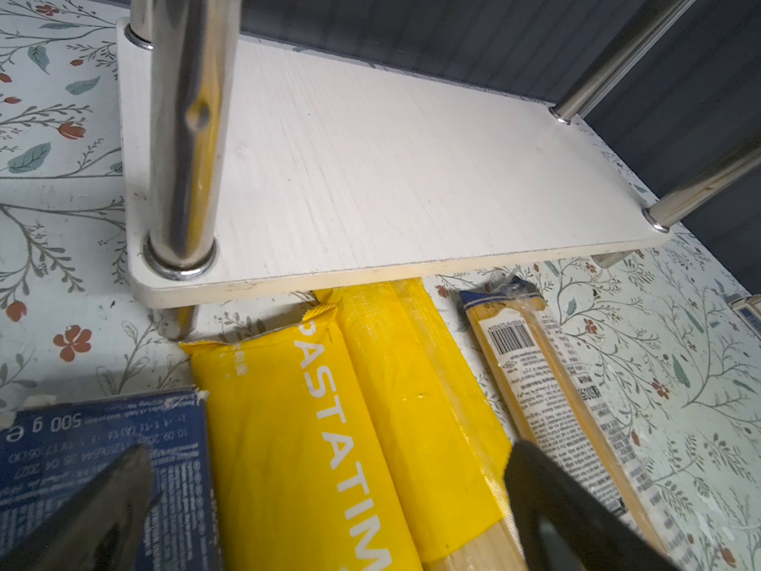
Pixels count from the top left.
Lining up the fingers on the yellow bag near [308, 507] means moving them 0.8cm left and 7.1cm down.
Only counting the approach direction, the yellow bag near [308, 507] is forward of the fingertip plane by 2.9cm.
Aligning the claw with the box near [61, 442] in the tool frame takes 9.7cm left and 2.8cm down.
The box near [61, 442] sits 10.4cm from the gripper's fingertips.
